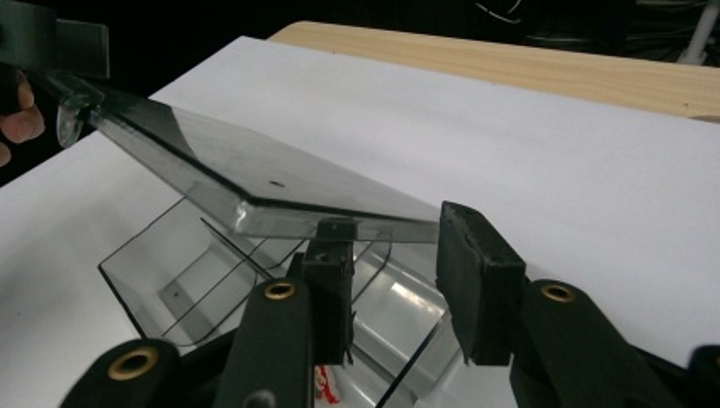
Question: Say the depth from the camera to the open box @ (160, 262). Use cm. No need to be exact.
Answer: About 24cm.

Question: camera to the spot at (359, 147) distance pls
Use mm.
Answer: Estimated at 297mm.

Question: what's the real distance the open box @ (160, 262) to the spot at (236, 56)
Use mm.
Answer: It comes to 362mm.

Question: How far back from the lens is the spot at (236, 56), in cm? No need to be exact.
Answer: About 51cm.

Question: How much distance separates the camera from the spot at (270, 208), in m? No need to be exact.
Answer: The spot at (270, 208) sits about 0.07m away.

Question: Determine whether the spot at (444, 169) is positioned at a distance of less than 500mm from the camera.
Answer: Yes

